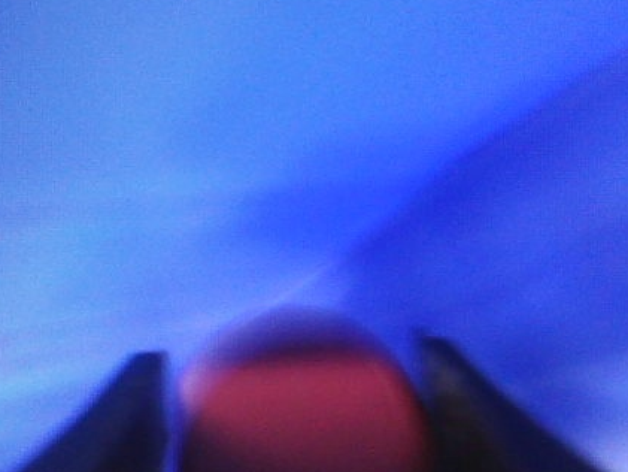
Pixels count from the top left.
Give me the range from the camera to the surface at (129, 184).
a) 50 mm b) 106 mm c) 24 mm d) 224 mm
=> b
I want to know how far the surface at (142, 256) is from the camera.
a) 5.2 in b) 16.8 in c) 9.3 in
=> a
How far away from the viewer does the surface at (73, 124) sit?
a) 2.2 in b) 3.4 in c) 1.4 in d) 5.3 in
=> b
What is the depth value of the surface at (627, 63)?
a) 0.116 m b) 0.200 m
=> a
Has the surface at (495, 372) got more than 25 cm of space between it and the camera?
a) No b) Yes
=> a
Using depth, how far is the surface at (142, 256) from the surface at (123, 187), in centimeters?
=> 2.9 cm
